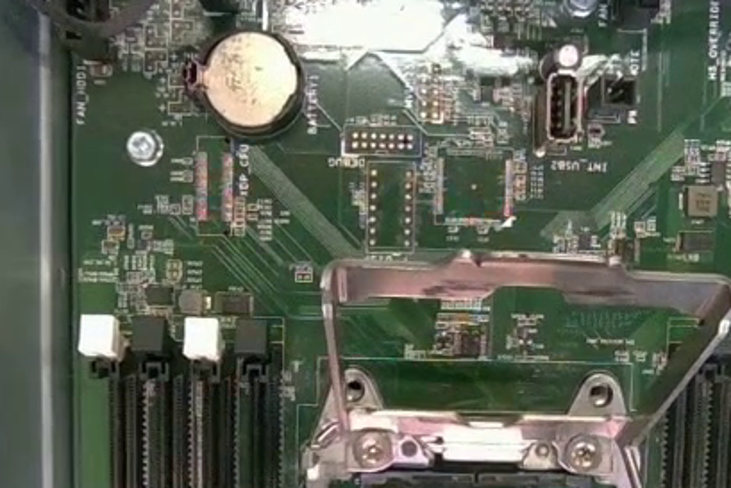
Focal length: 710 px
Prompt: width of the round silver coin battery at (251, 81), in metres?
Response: 0.022m

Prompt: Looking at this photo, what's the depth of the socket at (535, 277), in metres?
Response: 0.160m

